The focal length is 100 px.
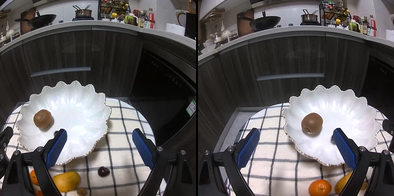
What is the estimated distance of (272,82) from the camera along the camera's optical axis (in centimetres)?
82.2

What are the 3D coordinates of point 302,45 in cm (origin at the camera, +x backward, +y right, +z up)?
(-63.9, 5.0, 38.7)

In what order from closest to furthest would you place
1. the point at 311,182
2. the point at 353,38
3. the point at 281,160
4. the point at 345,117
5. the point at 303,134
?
the point at 311,182 → the point at 281,160 → the point at 303,134 → the point at 345,117 → the point at 353,38

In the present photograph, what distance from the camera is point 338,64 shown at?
70.3 cm

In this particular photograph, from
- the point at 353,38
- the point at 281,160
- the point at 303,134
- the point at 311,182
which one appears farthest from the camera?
the point at 353,38

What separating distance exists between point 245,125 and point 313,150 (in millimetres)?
252

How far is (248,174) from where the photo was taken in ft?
0.538

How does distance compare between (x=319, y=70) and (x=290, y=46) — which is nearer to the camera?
(x=290, y=46)

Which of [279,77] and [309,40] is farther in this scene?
[279,77]

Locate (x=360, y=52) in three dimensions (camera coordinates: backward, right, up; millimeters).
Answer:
(-613, 540, 389)

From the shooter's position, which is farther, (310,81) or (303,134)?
(310,81)

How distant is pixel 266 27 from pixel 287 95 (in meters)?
0.728

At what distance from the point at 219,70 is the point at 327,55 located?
998 millimetres

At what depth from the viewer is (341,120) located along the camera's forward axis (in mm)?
292

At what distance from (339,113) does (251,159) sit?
32.6 cm

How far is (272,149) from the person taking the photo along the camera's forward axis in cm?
23.4

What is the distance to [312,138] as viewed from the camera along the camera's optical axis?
0.820 feet

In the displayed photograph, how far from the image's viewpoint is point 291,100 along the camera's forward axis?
30.2 centimetres

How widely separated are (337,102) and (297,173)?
10.97 inches

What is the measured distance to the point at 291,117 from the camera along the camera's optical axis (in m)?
0.279

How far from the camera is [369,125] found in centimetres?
21.9

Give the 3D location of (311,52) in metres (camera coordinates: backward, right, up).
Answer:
(-0.666, 0.115, 0.347)

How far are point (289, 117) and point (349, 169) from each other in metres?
0.226
